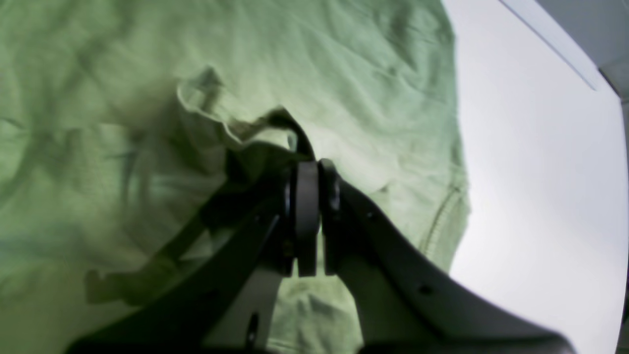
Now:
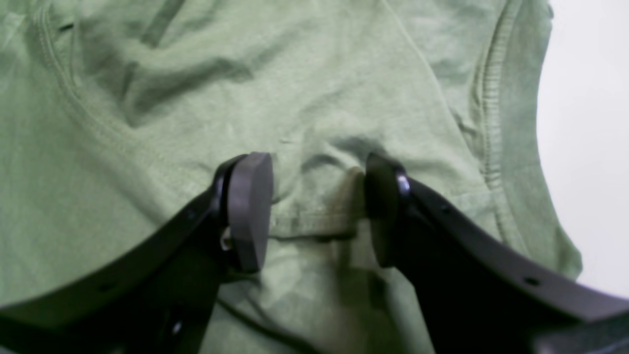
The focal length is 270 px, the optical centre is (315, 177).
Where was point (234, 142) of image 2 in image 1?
out of view
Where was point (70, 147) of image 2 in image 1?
out of view
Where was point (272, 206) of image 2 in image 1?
out of view
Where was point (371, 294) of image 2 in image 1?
out of view
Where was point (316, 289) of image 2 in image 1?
out of view
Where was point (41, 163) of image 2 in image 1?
out of view
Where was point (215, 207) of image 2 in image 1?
on the gripper
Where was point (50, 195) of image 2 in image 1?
out of view
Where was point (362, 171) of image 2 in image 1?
out of view
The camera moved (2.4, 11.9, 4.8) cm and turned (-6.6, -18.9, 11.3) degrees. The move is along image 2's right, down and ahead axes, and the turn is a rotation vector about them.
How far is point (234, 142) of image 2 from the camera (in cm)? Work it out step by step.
In image 1: out of view, so can't triangulate
Estimated depth ≈ 11.8 cm
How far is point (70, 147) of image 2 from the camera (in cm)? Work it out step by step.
In image 1: out of view, so can't triangulate
Estimated depth ≈ 11.6 cm
